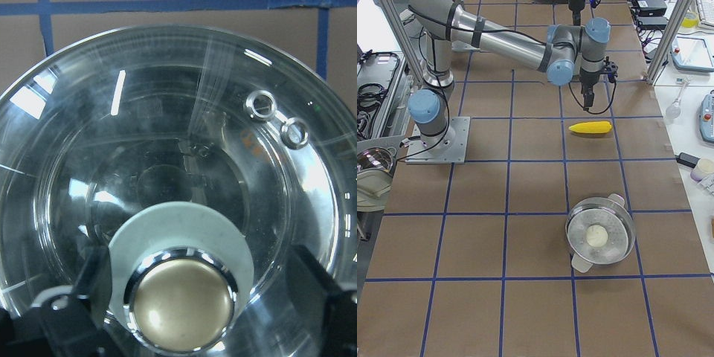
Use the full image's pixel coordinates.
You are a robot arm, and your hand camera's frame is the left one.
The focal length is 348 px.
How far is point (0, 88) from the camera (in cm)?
30.3
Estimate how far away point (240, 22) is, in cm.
30.0
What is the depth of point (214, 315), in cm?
13.0
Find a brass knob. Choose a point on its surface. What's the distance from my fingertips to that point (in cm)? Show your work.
Where the fingertips would meet: pixel (198, 261), depth ≈ 15.9 cm
Brass knob: pixel (182, 298), depth ≈ 12.9 cm
Ahead = object depth - fingertip depth = 12.9 - 15.9 = -3.0 cm
Right of the fingertips ≈ -0.8 cm
Down from the fingertips ≈ 0.6 cm
Distance = √(ahead² + right² + down²) = √((-3.0)² + (-0.8)² + 0.6²) = 3.2 cm
